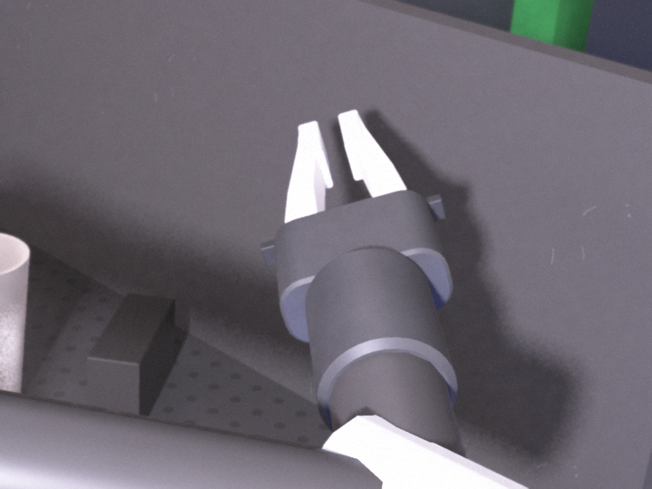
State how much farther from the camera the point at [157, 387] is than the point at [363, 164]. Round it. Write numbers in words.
Twenty-four centimetres
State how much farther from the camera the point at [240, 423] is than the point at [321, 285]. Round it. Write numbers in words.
Thirty-two centimetres
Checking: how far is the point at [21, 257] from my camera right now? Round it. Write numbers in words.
Seventy-seven centimetres
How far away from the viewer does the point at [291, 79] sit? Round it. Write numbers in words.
Seventy-five centimetres
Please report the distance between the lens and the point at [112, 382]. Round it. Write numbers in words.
Seventy-six centimetres
